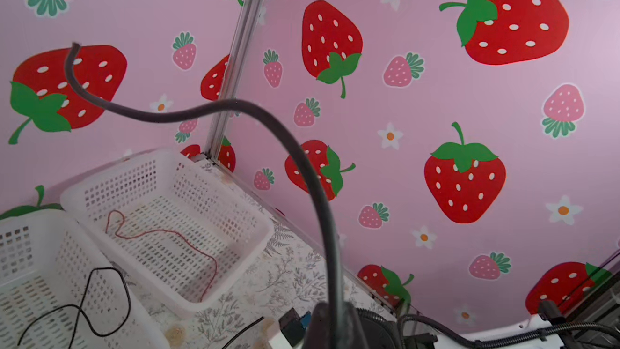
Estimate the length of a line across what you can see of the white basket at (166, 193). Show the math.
Real size: about 27.7 cm
Opposite edges: (124, 268), (205, 170)
Size in pixels = sqrt((205 - 124)^2 + (268 - 170)^2) = 127 px
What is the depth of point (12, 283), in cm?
52.3
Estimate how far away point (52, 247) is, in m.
0.552
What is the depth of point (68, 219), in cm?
54.7
